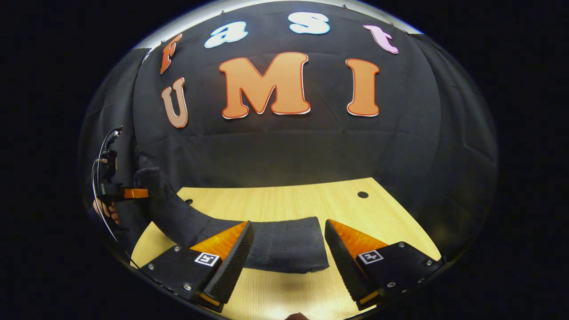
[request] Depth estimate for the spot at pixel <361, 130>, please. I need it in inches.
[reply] about 21.9 inches
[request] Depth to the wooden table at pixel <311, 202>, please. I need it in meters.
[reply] about 0.557 meters
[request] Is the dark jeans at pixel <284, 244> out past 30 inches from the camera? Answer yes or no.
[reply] no
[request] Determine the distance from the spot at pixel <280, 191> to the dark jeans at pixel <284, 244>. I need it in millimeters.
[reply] about 333 millimeters
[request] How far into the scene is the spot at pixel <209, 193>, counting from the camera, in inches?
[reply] about 26.5 inches
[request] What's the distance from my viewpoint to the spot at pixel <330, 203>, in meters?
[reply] about 0.533 meters
